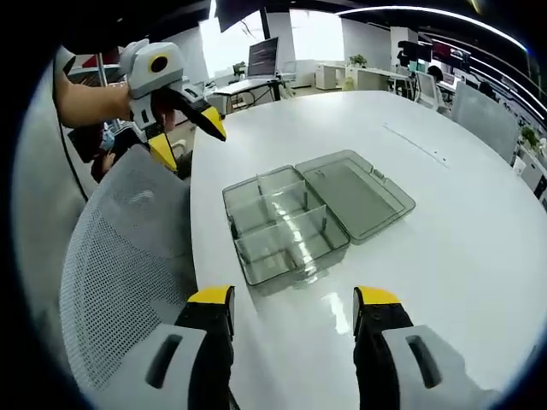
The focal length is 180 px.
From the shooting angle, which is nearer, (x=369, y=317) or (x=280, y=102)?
(x=369, y=317)

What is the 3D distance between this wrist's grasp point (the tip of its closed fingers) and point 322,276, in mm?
84

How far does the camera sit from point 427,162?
33.1 centimetres

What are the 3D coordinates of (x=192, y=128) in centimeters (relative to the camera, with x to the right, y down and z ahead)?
(-198.4, -167.9, 317.3)

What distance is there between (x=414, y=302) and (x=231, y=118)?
81.1 centimetres

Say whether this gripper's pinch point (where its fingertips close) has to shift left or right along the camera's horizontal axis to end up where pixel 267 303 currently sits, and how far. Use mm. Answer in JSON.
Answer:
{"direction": "left", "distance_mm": 33}

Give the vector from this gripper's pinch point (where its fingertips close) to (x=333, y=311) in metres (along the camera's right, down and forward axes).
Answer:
(0.040, 0.059, 0.043)

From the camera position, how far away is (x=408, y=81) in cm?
245.8

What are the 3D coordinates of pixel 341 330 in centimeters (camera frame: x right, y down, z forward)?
(5.8, 13.0, 15.4)

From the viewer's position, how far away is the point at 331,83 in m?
3.79

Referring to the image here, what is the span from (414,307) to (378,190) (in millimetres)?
178

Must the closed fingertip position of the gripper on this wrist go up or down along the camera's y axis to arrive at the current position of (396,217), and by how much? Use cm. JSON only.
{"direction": "up", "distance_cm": 4.3}

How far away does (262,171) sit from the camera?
0.36m

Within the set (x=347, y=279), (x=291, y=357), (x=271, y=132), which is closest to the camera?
(x=291, y=357)

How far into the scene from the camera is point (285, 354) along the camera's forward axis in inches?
5.61

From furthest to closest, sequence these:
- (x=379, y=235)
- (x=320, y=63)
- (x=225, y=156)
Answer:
(x=320, y=63) → (x=225, y=156) → (x=379, y=235)

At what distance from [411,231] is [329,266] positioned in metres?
0.14

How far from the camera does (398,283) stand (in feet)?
0.58

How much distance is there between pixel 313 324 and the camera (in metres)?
0.16

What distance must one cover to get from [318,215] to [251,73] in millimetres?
1083

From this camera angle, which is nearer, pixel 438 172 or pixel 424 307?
pixel 424 307

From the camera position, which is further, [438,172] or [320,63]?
[320,63]

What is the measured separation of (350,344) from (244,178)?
332 mm

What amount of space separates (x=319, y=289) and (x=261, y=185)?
0.577 feet

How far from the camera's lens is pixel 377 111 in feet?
1.92

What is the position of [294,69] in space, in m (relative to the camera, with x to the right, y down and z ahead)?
(0.196, -3.523, 3.600)

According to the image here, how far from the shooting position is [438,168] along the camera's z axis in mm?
312
